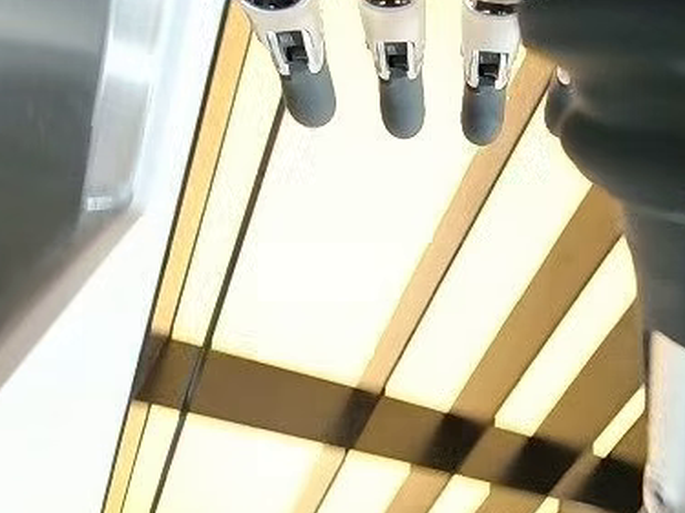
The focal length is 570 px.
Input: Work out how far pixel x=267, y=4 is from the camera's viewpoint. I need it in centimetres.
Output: ~13.7 cm
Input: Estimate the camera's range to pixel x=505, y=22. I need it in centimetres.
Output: ~14.4 cm
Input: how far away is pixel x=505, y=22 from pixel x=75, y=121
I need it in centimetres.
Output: ~42.1 cm
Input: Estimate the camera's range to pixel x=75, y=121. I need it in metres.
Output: ~0.485 m
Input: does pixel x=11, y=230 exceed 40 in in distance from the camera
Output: nope
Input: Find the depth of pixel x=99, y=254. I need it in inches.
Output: ~17.3 in
